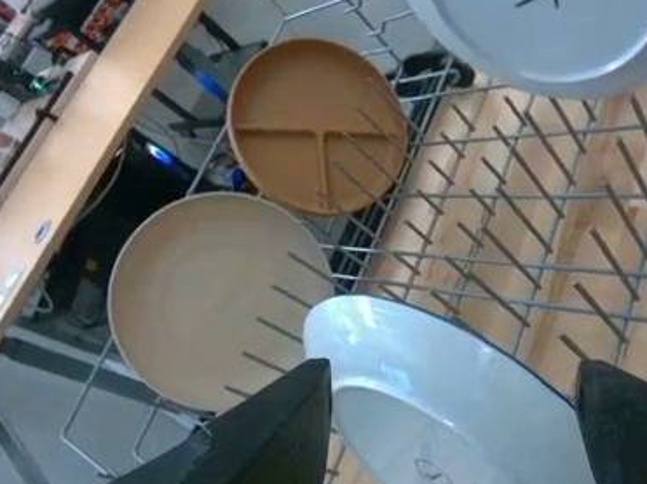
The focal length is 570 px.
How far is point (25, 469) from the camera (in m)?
2.724
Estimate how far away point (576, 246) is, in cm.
48.3
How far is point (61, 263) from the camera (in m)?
1.988
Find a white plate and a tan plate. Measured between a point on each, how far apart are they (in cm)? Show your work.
White plate: at (456, 423), depth ≈ 24.2 cm
Tan plate: at (316, 112), depth ≈ 57.3 cm
Gap across the image ≈ 25.9 cm
Depth gap = 57.3 - 24.2 = 33.1 cm
Distance = √(gap across the image² + depth gap²) = √(25.9² + 33.1²) = 42.0 cm
